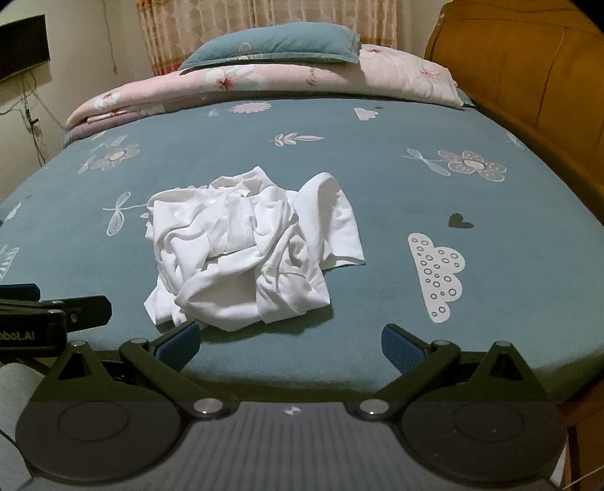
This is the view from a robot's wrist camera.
Q1. How much distance lies between the surface at (x=231, y=84) and the surface at (x=456, y=263), point to point, in mm?
A1. ~977 mm

Q2. How much distance lies between the surface at (x=330, y=252) and the surface at (x=227, y=218), point to point, in mm?
A2. ~112 mm

Q3. How much distance lies between the surface at (x=356, y=208) and the surface at (x=458, y=178), point to point, in mm?
A3. ~233 mm

Q4. What's the camera depth reading for the surface at (x=456, y=263), in mm?
A4. Maybe 296 mm.

Q5. Which has the lower depth value, the surface at (x=369, y=373) or the surface at (x=227, y=218)?
A5. The nearer one is the surface at (x=369, y=373).

Q6. Determine whether the surface at (x=356, y=208) is located at a distance greater than 200 mm from the camera. True or false?
A6. true

